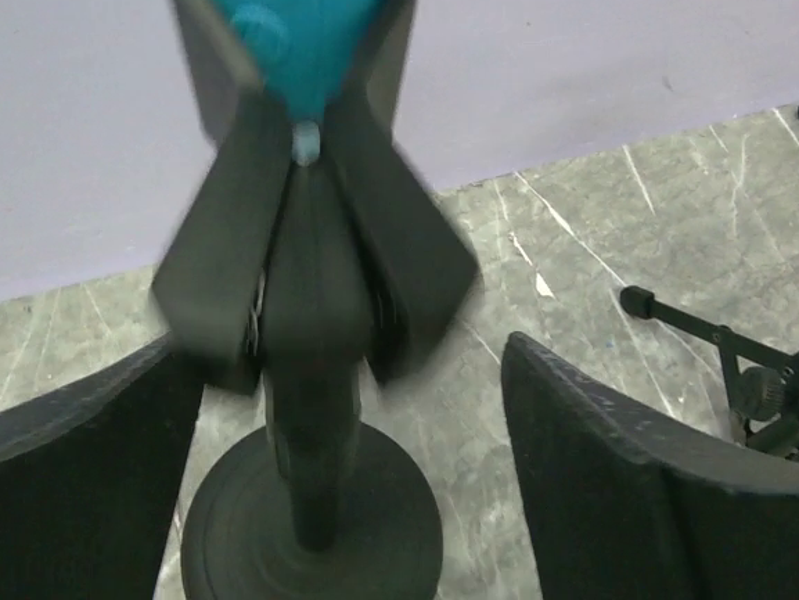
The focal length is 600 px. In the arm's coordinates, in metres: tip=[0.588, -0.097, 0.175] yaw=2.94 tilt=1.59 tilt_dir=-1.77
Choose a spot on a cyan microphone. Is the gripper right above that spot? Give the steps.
Cyan microphone: at (292, 2)
Where the gripper would land: (353, 341)
Offset right in the image ≈ -0.011 m
Offset up in the image ≈ 0.004 m
Image right, in the arm's axes = (cos(yaw), sin(yaw)) = (cos(2.94), sin(2.94)) = (-0.980, 0.200)
Image up, in the arm's axes = (-sin(yaw), cos(yaw)) = (-0.200, -0.980)
Move = offset right × image right + offset up × image up = -0.011 × (-0.980, 0.200) + 0.004 × (-0.200, -0.980) = (0.010, -0.006) m
Goal = tip + move = (0.588, -0.097) + (0.010, -0.006) = (0.598, -0.103) m
Length of the move = √(0.010² + (-0.006)²) = 0.012 m
Lined up (within 0.02 m)? 0.012 < 0.02, so yes
